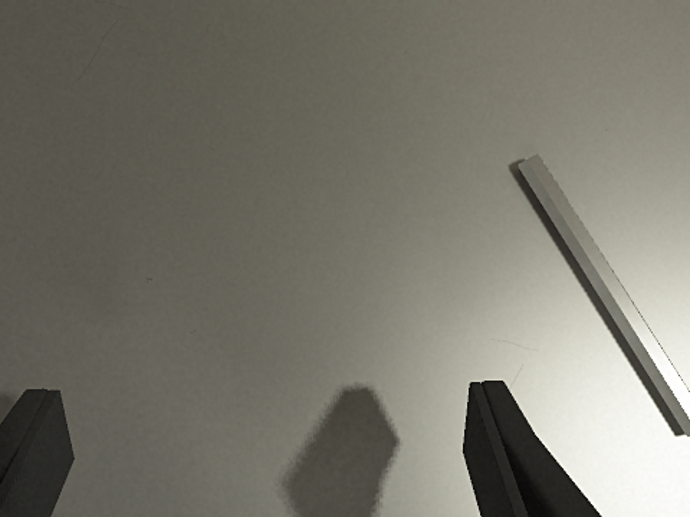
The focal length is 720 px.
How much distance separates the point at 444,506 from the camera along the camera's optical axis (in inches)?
7.29

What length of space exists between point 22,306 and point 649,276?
0.568ft

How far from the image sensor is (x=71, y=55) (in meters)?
0.217

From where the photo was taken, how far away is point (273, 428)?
18.9 centimetres

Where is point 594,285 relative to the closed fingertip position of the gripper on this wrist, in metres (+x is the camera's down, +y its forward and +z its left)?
(-0.027, 0.045, -0.084)

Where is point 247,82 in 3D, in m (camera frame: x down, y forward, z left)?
(-0.053, 0.215, 0.029)

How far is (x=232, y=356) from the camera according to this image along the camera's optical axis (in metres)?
0.194

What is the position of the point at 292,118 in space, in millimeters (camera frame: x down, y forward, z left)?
(-41, 213, 16)

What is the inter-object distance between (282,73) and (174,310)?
78 mm

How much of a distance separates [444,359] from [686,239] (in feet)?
0.252

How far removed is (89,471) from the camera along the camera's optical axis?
18.5cm

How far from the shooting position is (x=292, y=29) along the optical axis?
22.0 centimetres

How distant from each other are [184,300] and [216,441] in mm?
39

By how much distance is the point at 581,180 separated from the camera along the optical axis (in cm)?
20.9

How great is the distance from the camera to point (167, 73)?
216 millimetres

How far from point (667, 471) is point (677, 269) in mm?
55

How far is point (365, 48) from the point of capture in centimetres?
21.9

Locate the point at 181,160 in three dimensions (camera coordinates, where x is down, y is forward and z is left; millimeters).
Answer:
(-29, 208, 48)

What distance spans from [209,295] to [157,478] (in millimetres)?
50
